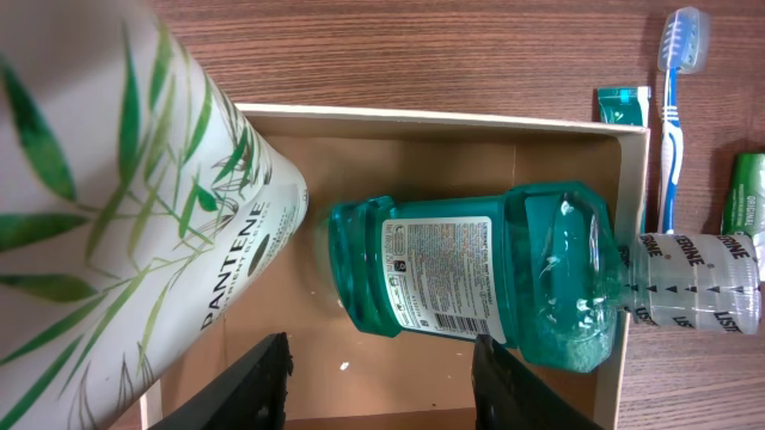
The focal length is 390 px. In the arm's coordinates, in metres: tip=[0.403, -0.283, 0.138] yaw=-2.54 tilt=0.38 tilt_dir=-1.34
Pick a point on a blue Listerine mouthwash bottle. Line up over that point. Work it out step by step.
Blue Listerine mouthwash bottle: at (460, 268)
Going straight down, the gripper lands at: (352, 259)
Gap right in the picture ≈ 0.044 m
Gap up in the picture ≈ 0.004 m
Picture right, in the arm's axes = (cos(yaw), sin(yaw)) = (cos(-2.54), sin(-2.54)) = (-0.824, -0.566)
Picture up, in the arm's axes = (-sin(yaw), cos(yaw)) = (0.566, -0.824)
Move = gap right × picture right + gap up × picture up = 0.044 × (-0.824, -0.566) + 0.004 × (0.566, -0.824) = (-0.034, -0.028) m
Target = tip + move = (0.403, -0.283) + (-0.034, -0.028) = (0.369, -0.311) m
Distance to move = √((-0.034)² + (-0.028)²) = 0.044 m
Already lined up (within 0.02 m)? 0.044 ≥ 0.02, so no
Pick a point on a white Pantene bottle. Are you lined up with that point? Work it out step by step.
White Pantene bottle: at (155, 198)
Going straight down, the gripper lands at: (352, 259)
Gap right in the picture ≈ -0.036 m
Gap up in the picture ≈ 0.040 m
Picture right, in the arm's axes = (cos(yaw), sin(yaw)) = (cos(-2.54), sin(-2.54)) = (-0.824, -0.566)
Picture up, in the arm's axes = (-sin(yaw), cos(yaw)) = (0.566, -0.824)
Move = gap right × picture right + gap up × picture up = -0.036 × (-0.824, -0.566) + 0.040 × (0.566, -0.824) = (0.052, -0.013) m
Target = tip + move = (0.403, -0.283) + (0.052, -0.013) = (0.455, -0.296) m
Distance to move = √(0.052² + (-0.013)²) = 0.054 m
Lined up (within 0.02 m)? 0.054 ≥ 0.02, so no
